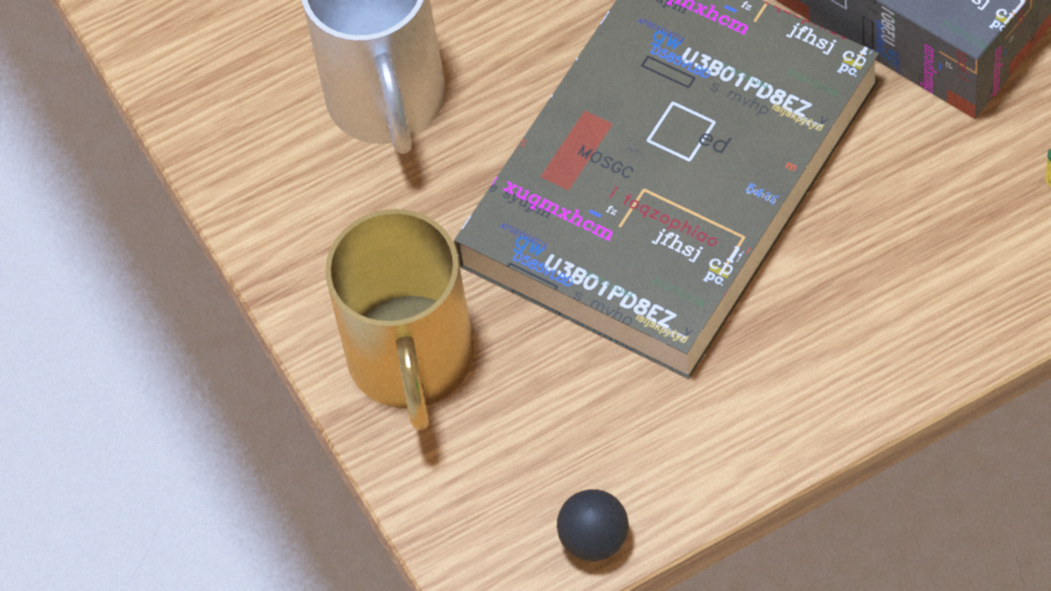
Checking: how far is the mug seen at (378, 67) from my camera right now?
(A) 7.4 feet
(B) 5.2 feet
(A) 7.4 feet
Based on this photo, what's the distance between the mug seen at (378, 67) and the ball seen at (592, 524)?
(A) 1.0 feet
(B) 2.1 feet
(A) 1.0 feet
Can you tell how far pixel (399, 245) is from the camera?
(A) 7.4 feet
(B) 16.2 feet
(A) 7.4 feet
